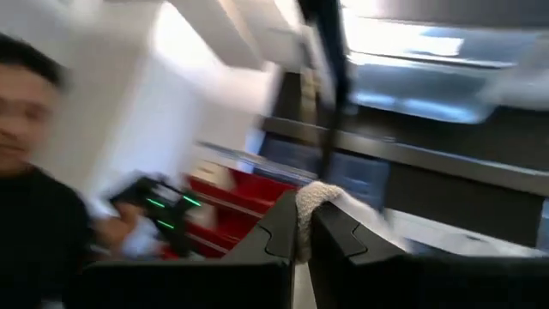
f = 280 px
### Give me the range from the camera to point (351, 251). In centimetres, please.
6.1 centimetres.

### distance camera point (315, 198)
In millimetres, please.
89 millimetres.

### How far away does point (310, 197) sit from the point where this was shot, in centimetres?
9.0 centimetres.

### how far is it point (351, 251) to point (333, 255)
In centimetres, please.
0.7 centimetres.

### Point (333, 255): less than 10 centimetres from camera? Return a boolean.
True

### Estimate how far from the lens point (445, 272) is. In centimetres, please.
3.4 centimetres.

